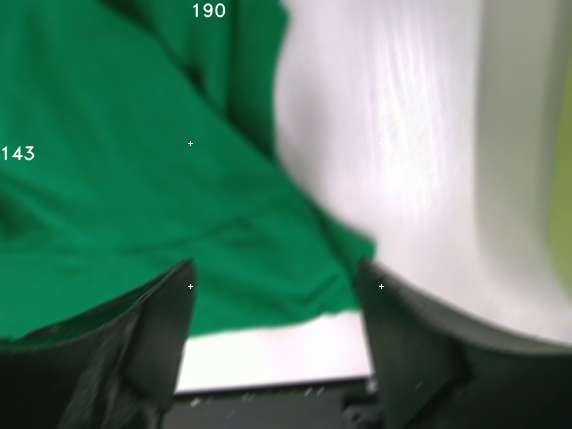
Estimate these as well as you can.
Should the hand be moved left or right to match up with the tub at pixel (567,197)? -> right
